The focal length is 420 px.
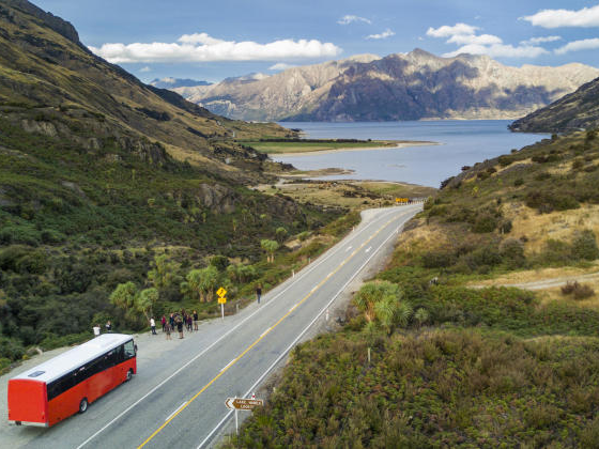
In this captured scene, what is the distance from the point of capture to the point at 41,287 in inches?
1268

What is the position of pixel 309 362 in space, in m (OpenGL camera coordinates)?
(0.49, -5.76, -17.51)

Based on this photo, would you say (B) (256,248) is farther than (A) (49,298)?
Yes

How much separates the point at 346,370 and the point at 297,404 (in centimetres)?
263

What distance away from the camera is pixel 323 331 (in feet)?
83.5

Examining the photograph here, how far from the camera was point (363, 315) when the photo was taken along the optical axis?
79.9ft

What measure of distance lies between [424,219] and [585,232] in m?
18.4

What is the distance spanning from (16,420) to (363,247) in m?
34.9

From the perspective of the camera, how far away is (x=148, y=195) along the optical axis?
70596 millimetres

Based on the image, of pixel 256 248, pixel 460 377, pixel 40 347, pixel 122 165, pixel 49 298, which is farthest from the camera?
pixel 122 165

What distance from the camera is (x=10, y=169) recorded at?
58.4m

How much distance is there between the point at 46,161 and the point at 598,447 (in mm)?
74226

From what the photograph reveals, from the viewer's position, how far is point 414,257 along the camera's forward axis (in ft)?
114

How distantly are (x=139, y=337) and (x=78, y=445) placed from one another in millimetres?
12756

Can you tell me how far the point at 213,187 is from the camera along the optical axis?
267ft

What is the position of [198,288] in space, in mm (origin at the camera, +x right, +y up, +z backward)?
(-8293, -5349, -36447)

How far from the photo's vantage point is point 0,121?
7108 centimetres

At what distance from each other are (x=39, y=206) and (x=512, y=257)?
164 ft

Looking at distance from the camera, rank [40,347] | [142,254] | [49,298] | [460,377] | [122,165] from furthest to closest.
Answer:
[122,165]
[142,254]
[49,298]
[40,347]
[460,377]

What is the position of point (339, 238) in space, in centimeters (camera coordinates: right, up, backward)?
(518, -181, -5222)

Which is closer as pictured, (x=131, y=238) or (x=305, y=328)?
(x=305, y=328)

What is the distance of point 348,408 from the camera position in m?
13.2

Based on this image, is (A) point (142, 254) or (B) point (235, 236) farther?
(B) point (235, 236)
